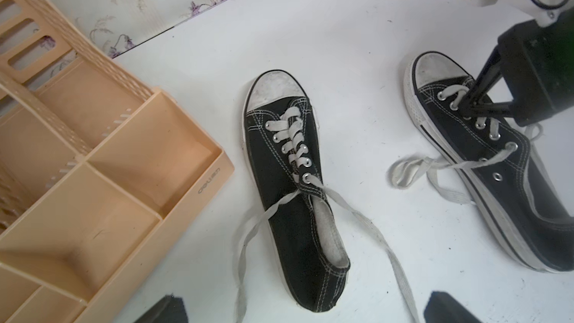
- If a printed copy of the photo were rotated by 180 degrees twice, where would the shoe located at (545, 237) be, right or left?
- right
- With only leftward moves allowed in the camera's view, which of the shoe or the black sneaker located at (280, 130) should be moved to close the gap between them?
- the shoe
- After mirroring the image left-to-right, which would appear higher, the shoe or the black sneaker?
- the black sneaker
